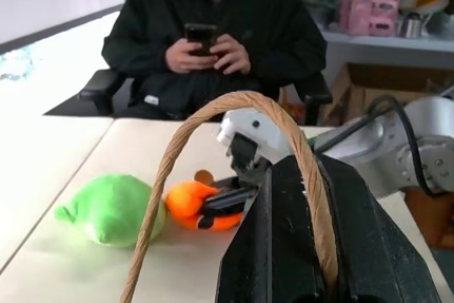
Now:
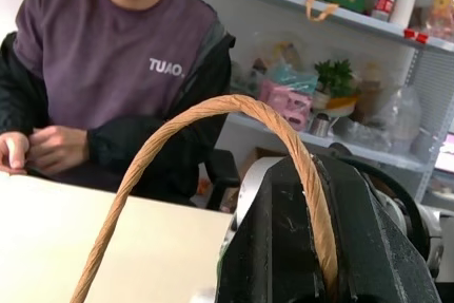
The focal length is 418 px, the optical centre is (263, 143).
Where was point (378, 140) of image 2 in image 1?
out of view
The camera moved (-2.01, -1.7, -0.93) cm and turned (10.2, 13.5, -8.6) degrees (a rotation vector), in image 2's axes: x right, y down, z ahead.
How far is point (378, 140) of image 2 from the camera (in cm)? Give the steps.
Same point in image 1: out of view, so can't triangulate
Depth ≈ 164.2 cm
